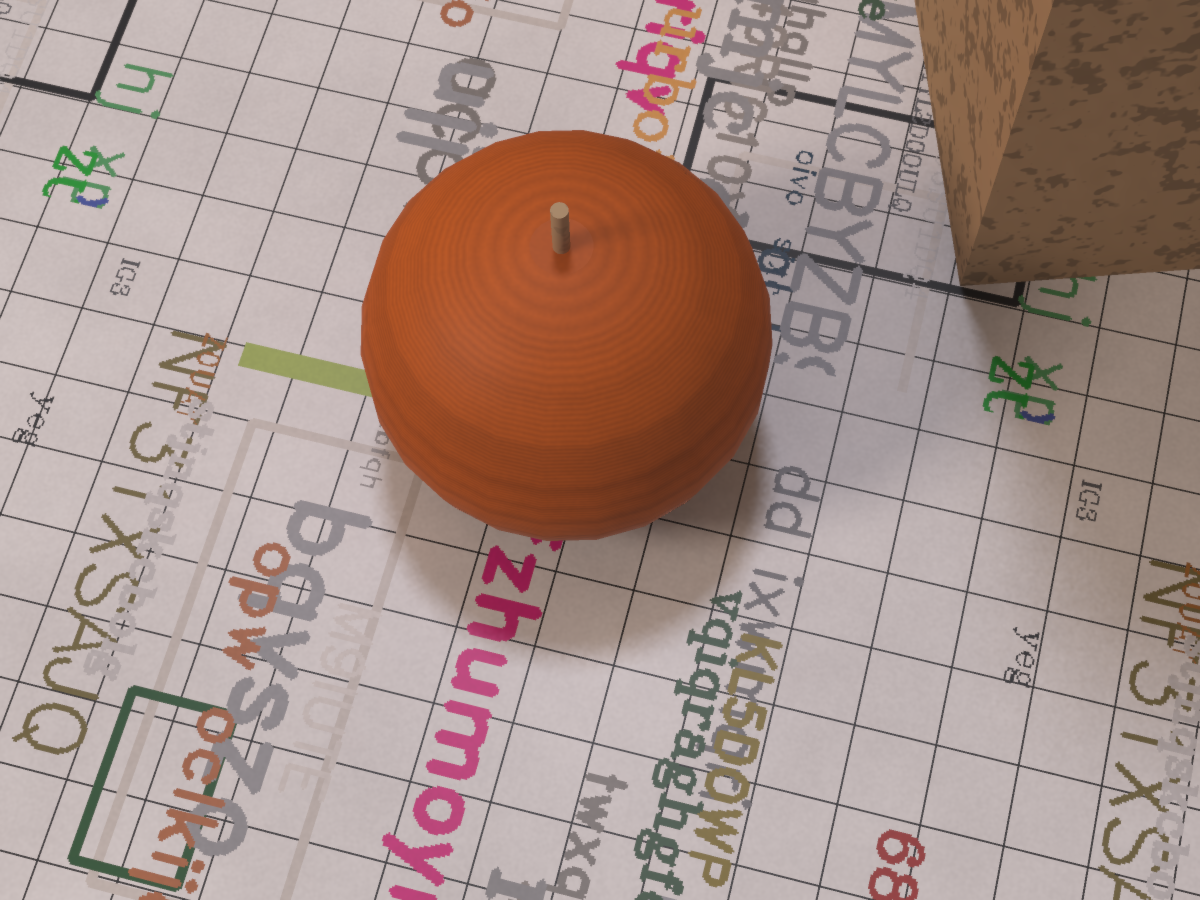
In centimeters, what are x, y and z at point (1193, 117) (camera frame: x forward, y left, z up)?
(30.2, -8.7, 4.9)

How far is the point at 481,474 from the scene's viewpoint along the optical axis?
29.3 cm

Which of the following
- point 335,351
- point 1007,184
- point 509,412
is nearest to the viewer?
point 509,412

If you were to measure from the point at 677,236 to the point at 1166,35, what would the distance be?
72 millimetres

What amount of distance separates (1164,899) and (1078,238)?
105 millimetres

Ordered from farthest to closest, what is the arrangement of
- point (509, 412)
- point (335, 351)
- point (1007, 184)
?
1. point (335, 351)
2. point (1007, 184)
3. point (509, 412)

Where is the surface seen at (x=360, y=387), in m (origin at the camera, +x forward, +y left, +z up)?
(0.342, 0.040, 0.010)

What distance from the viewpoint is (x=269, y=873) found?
311 millimetres

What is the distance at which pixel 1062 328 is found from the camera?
345mm

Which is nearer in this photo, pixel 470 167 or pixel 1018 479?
pixel 470 167

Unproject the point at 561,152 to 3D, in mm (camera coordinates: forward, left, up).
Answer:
(297, 6, 43)

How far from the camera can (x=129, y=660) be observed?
324 mm

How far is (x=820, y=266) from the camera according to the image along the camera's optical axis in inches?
13.76

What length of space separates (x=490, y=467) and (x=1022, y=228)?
0.099m

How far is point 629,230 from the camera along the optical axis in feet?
0.947

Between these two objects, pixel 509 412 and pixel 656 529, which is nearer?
pixel 509 412

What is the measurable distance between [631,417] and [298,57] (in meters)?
0.119

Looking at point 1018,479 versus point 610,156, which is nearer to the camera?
point 610,156

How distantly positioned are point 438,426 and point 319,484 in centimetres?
4.9

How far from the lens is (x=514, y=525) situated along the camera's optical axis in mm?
304

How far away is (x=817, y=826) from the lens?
0.313m

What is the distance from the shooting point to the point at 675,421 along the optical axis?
0.290 meters

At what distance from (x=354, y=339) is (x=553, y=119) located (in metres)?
0.054
